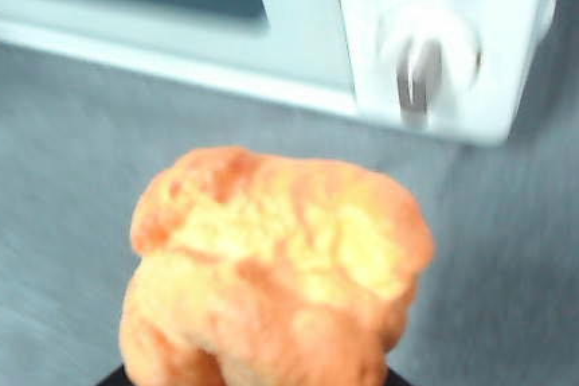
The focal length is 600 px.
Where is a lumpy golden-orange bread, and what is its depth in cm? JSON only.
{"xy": [270, 292], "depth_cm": 8.8}
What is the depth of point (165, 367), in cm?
9.1
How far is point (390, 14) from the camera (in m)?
0.211
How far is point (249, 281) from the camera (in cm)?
8.8
